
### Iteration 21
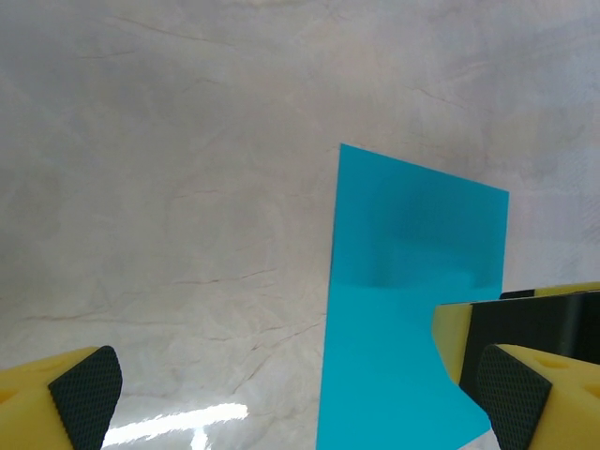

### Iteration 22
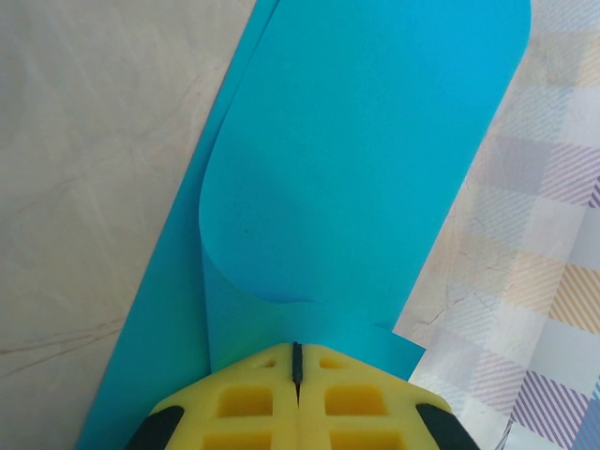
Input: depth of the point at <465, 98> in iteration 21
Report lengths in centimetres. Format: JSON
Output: {"estimate_cm": 25.3}
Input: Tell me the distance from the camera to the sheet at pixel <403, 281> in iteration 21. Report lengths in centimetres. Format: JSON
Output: {"estimate_cm": 21.8}
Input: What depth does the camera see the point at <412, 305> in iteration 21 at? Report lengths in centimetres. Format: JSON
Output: {"estimate_cm": 22.5}
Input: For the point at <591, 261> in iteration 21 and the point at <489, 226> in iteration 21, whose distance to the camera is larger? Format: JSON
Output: {"estimate": "point at <591, 261> in iteration 21"}
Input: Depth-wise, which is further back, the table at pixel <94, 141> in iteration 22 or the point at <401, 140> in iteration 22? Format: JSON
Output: {"estimate": "point at <401, 140> in iteration 22"}
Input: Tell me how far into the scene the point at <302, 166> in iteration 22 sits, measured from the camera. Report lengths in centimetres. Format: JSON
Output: {"estimate_cm": 7.7}
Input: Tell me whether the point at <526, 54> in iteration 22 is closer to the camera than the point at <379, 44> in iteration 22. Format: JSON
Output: {"estimate": false}
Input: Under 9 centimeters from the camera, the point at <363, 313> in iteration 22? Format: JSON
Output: {"estimate": false}
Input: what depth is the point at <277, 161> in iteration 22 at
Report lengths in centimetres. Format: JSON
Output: {"estimate_cm": 7.2}
